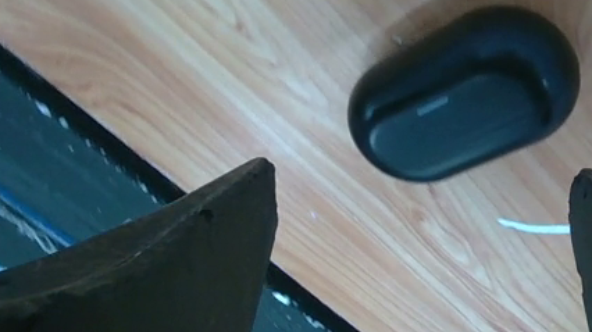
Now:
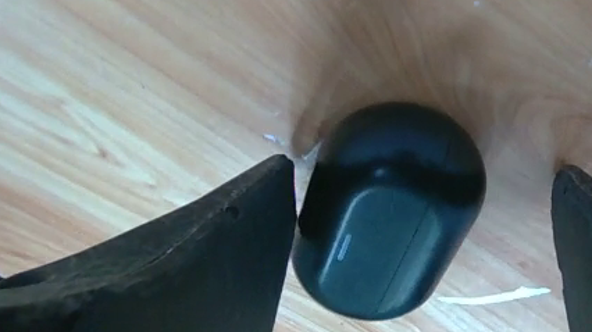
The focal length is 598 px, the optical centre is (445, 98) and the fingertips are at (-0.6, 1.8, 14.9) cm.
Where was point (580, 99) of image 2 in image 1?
out of view
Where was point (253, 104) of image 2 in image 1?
[390, 3]
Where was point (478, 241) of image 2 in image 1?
[544, 162]
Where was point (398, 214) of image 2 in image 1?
[491, 98]
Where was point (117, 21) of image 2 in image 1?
out of view
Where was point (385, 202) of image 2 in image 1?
[484, 84]
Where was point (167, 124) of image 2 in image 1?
[307, 8]
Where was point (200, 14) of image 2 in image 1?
out of view
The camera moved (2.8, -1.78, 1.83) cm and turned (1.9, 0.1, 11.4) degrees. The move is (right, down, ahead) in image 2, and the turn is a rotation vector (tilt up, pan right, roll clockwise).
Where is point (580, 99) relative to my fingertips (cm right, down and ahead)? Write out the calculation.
Match in image 1: out of view, so can't triangulate
Depth ≈ 13.6 cm
Right of the camera = (x - centre x) × depth / focal length = (580 - 445) × 13.6 / 598 = 3.1 cm
Down from the camera = (y - centre y) × depth / focal length = (99 - 98) × 13.6 / 598 = 0.0 cm
Offset = (right, down, depth) - fingertips = (3.1, 0.0, 13.6) - (-0.6, 1.8, 14.9) = (3.7, -1.8, -1.3) cm
Between the fingers? no
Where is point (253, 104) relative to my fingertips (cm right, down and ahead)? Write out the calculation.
Match in image 1: (390, 3)
Lens distortion: small
With the camera's turn undone = (390, 3) rotated by (-1.9, -0.1, -11.4) degrees = (374, 36)
Shift in x = 374 - 253 = 121 px
Pixels from centre = 374 - 445 = -71 px
Depth = (focal length × move right - pixels from centre × move ahead) / shift = (598 × 2.8 - (-71) × 1.83) / 121 = (1674.4 - (-129.93)) / 121 = 1804.33 / 121 = 14.9 cm
Right of the camera = (x - centre x) × depth / focal length = (253 - 445) × 14.9 / 598 = -4.8 cm
Down from the camera = (y - centre y) × depth / focal length = (104 - 98) × 14.9 / 598 = 0.1 cm
Offset = (right, down, depth) - fingertips = (-4.8, 0.1, 14.9) - (-0.6, 1.8, 14.9) = (-4.2, -1.7, 0.0) cm
Between the fingers? maybe
